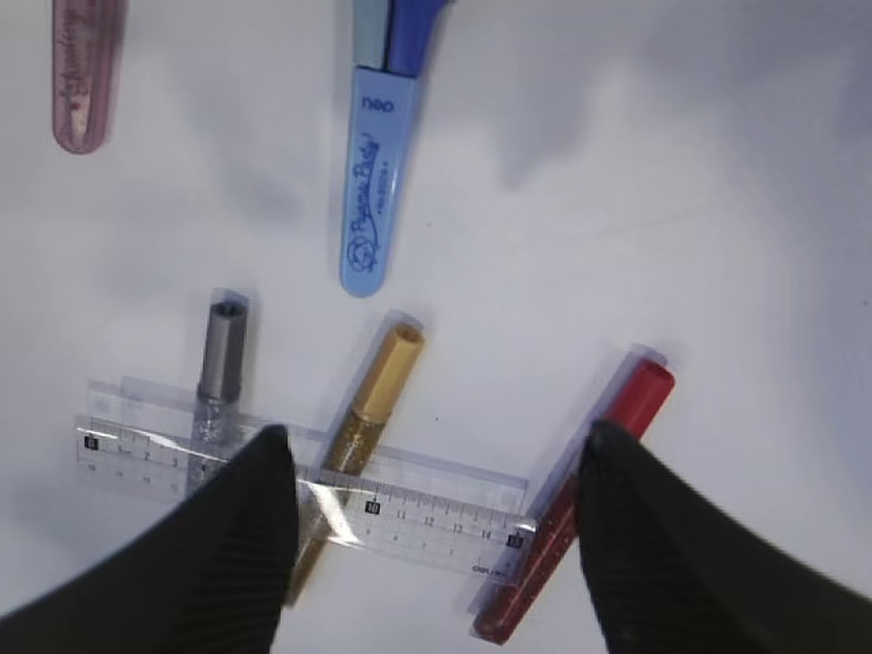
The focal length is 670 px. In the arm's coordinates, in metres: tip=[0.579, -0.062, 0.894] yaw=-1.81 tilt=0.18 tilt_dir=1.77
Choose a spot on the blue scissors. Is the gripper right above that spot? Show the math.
Blue scissors: pixel (375, 205)
Where the gripper would land: (476, 236)
Offset right in the image ≈ -0.030 m
Offset up in the image ≈ 0.010 m
Image right, in the arm's axes = (cos(yaw), sin(yaw)) = (cos(-1.81), sin(-1.81)) = (-0.237, -0.972)
Image up, in the arm's axes = (-sin(yaw), cos(yaw)) = (0.972, -0.237)
Move = offset right · image right + offset up · image up = -0.030 · (-0.237, -0.972) + 0.010 · (0.972, -0.237) = (0.017, 0.027) m
New position = tip + move = (0.579, -0.062) + (0.017, 0.027) = (0.596, -0.035) m
Length of the move = √(0.017² + 0.027²) = 0.032 m
Lined up (within 0.02 m)? 0.032 ≥ 0.02, so no
